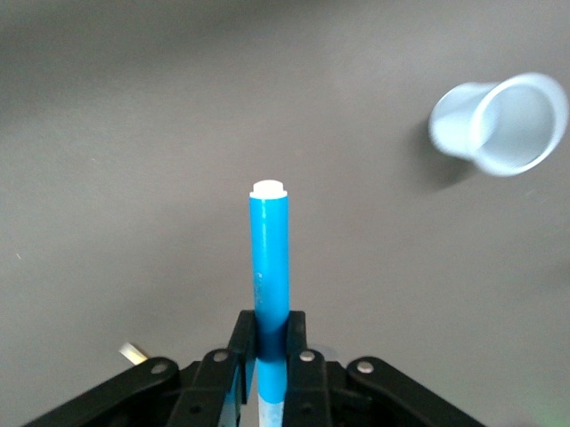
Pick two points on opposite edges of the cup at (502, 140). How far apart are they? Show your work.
True size ≈ 9.0 cm
Edge pixels: (493, 83), (508, 175)
Apparent size = sqrt((508 - 493)^2 + (175 - 83)^2) = 93 px
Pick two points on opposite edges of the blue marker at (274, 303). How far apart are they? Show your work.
True size ≈ 1.4 cm
Edge pixels: (255, 303), (289, 303)
Apparent size = 289 - 255 = 34 px
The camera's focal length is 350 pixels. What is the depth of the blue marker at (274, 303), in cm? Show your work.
Depth = focal length * true size / apparent size = 350 * 1.4 / 34 = 14.4 cm
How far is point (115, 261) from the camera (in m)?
0.443
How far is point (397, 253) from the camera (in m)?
0.465
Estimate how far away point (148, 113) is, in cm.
39.1
